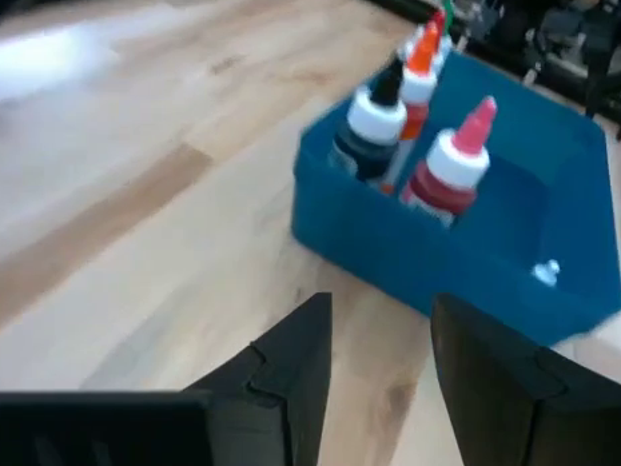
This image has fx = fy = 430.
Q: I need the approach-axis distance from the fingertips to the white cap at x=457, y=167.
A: 10.7 cm
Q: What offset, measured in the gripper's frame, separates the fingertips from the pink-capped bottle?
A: right 3.5 cm; up 0.4 cm; forward 11.1 cm
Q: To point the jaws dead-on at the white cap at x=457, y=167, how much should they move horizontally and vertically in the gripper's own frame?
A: right 4.2 cm; up 1.7 cm
